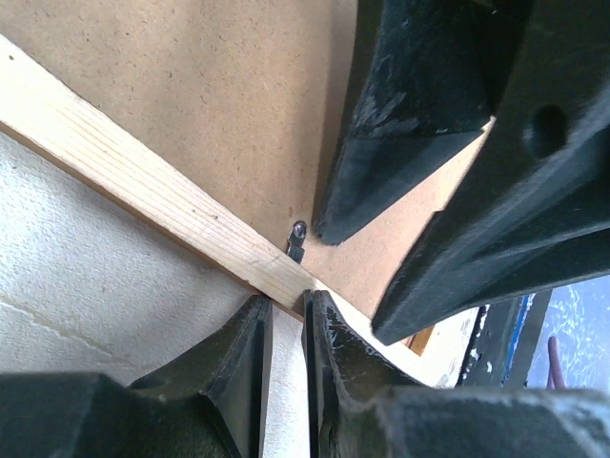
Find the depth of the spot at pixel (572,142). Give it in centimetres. Roughly 6.9 cm.
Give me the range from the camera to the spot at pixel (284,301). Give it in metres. Roughly 0.139 m from the viewpoint.
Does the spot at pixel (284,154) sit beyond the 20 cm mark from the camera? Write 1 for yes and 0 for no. 0
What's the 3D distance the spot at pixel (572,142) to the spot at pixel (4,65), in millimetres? It's about 109 mm.
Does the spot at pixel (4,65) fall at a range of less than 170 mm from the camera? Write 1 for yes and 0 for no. 1
